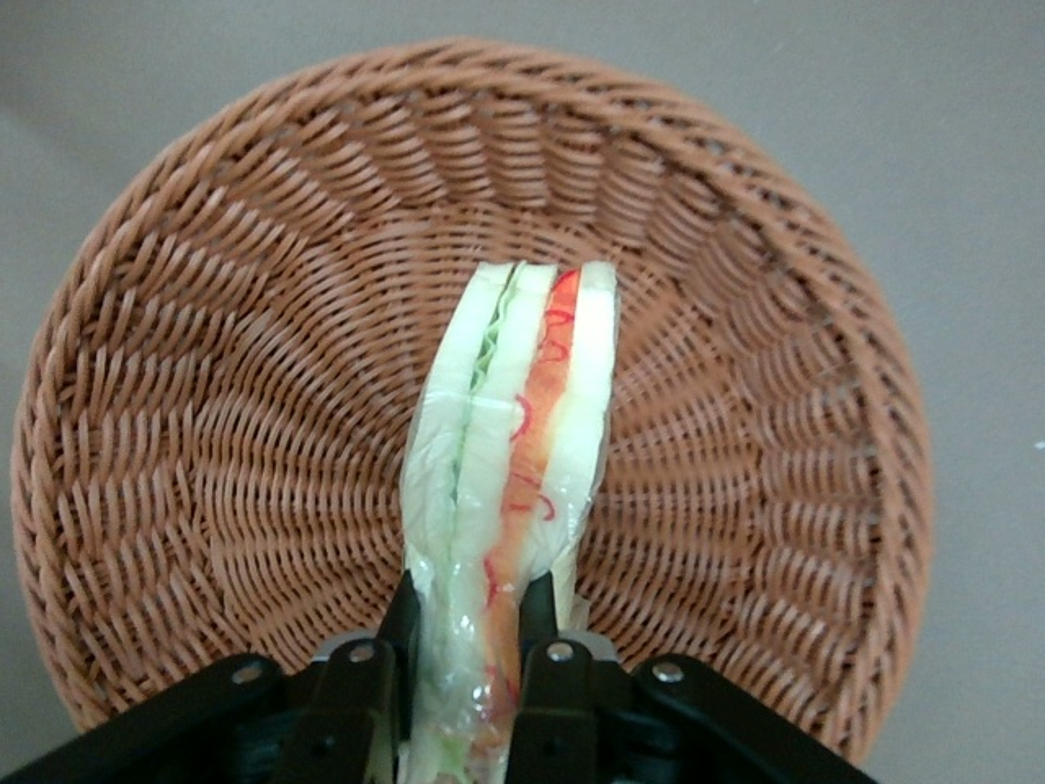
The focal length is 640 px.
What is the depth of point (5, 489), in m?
0.268
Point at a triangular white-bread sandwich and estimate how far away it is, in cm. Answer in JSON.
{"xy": [502, 464], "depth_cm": 15.6}
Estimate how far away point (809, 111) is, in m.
0.231
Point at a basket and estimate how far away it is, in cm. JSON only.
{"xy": [237, 342], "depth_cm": 24.2}
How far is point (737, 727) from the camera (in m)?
0.095
